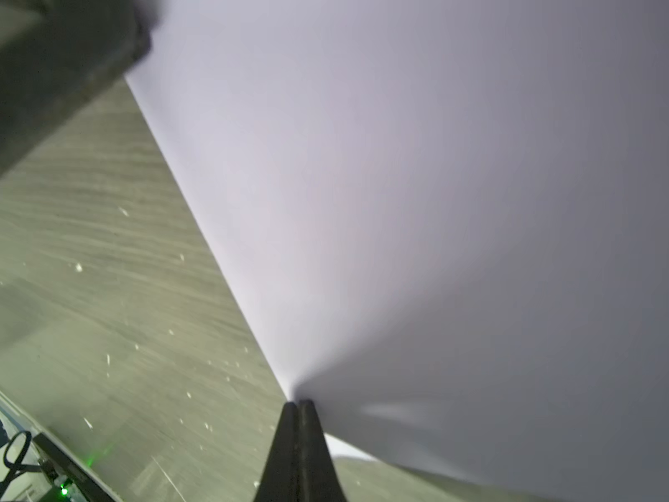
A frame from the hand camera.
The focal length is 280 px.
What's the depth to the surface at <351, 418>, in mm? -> The camera sees the surface at <351, 418> at a depth of 88 mm.
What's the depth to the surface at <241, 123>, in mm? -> The camera sees the surface at <241, 123> at a depth of 61 mm.
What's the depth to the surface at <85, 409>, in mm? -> The camera sees the surface at <85, 409> at a depth of 204 mm.
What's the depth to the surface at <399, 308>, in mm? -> The camera sees the surface at <399, 308> at a depth of 69 mm.
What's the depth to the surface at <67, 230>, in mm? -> The camera sees the surface at <67, 230> at a depth of 117 mm.
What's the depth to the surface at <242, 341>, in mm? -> The camera sees the surface at <242, 341> at a depth of 95 mm.
